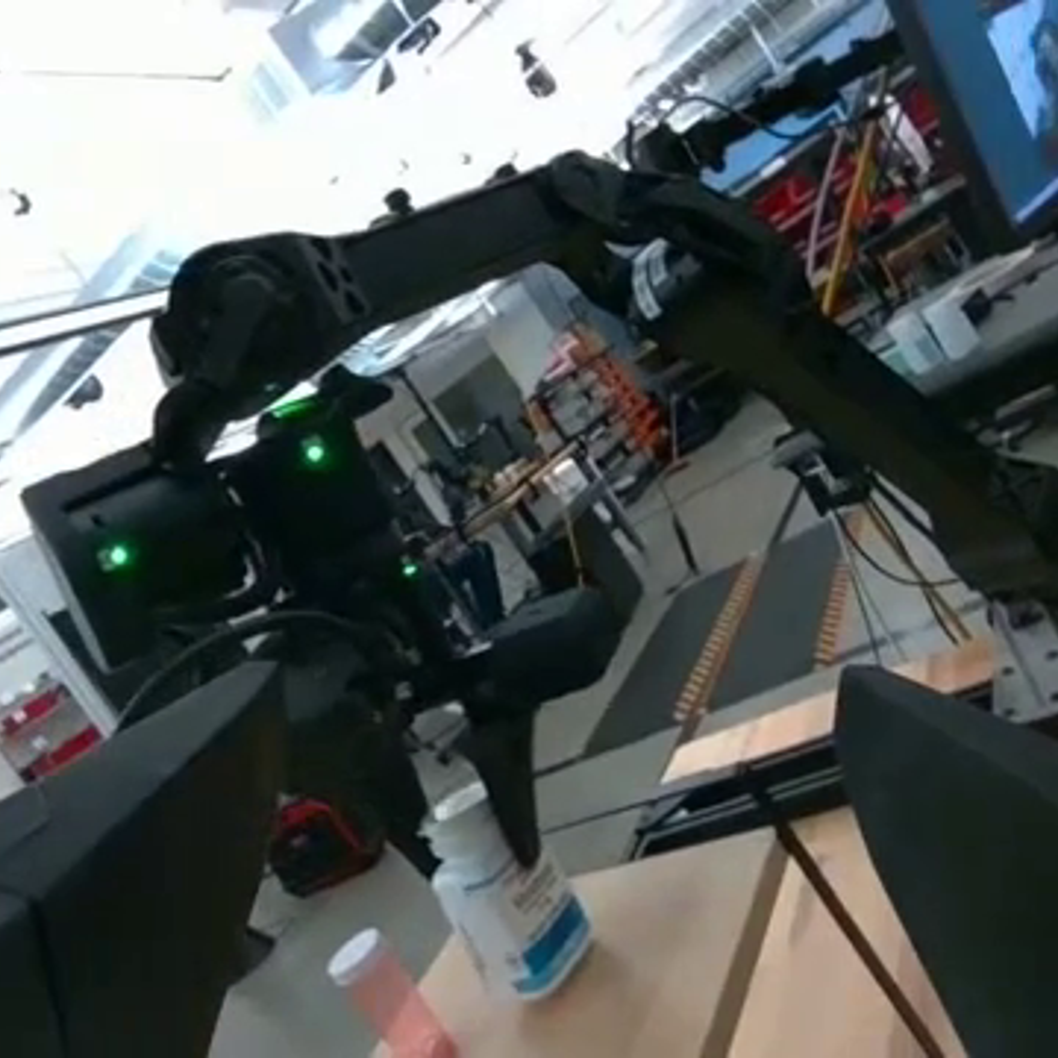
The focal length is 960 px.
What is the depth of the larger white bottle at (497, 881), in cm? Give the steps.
Physical span ~ 8.9 cm
Edges: (450, 798), (556, 984)
Span in pixels = sqrt((556 - 450)**2 + (984 - 798)**2) = 214 px
Depth = focal length * physical span / span in pixels = 960 * 8.9 / 214 = 39.9 cm
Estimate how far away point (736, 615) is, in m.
3.800
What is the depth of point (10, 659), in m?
4.497
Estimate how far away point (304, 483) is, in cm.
37.9
